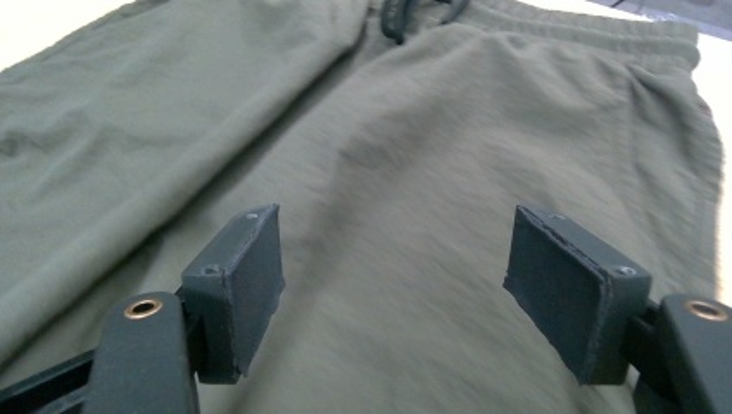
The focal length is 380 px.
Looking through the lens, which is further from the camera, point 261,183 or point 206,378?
point 261,183

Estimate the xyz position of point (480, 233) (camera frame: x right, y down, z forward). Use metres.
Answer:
(0.058, 0.014, 0.187)

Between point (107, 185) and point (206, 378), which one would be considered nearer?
point (206, 378)

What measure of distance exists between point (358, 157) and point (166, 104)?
0.14 metres

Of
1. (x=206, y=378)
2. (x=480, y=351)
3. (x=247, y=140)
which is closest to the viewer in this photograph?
(x=206, y=378)

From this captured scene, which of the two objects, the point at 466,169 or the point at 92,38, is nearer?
the point at 466,169

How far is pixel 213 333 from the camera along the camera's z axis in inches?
2.71

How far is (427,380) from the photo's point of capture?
0.510 ft

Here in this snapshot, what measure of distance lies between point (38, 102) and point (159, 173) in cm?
13.1

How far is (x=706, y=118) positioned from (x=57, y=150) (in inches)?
14.97

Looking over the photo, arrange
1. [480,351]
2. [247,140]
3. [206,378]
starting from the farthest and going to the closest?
[247,140] → [480,351] → [206,378]

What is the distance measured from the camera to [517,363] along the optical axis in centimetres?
15.7

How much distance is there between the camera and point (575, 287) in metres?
0.08

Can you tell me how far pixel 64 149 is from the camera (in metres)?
0.23

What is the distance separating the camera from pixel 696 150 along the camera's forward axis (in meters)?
0.21

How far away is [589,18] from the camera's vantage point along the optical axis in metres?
0.26

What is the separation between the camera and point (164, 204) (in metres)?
0.20

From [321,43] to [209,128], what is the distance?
9.3 centimetres

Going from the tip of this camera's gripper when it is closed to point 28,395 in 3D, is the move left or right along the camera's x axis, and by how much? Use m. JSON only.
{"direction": "left", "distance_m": 0.059}

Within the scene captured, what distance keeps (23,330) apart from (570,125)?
0.30 m

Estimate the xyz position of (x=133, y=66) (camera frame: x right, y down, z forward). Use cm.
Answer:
(-16.9, -10.2, 27.2)

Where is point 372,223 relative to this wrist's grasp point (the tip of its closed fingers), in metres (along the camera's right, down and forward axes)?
(-0.005, 0.002, 0.078)

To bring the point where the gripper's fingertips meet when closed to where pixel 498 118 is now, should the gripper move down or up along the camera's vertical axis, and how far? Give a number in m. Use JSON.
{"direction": "up", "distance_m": 0.059}

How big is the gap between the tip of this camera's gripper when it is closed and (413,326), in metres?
0.07

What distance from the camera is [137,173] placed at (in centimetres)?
21.7

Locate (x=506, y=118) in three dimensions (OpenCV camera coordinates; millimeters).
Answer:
(84, -53, 224)

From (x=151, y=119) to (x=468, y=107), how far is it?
0.20 metres
